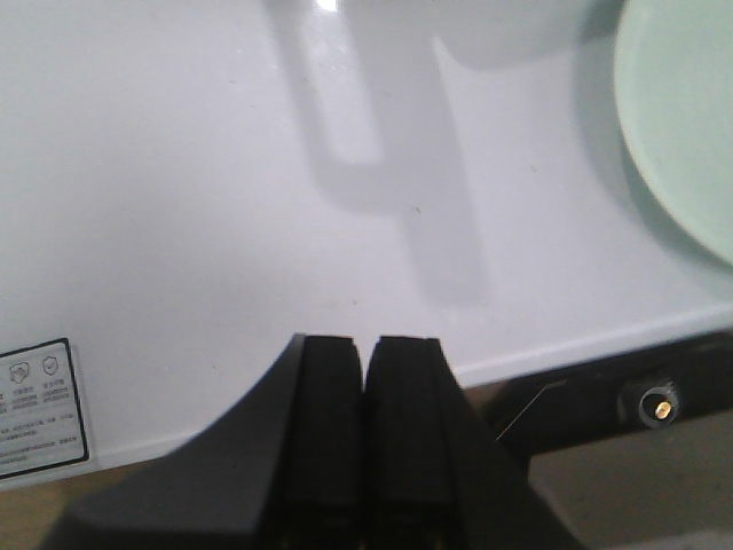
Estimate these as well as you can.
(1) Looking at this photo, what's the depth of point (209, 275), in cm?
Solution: 32cm
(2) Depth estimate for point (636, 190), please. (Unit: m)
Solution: 0.28m
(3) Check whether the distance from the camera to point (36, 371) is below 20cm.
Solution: no
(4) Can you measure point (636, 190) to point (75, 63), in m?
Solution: 0.32m
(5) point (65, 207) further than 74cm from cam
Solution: no
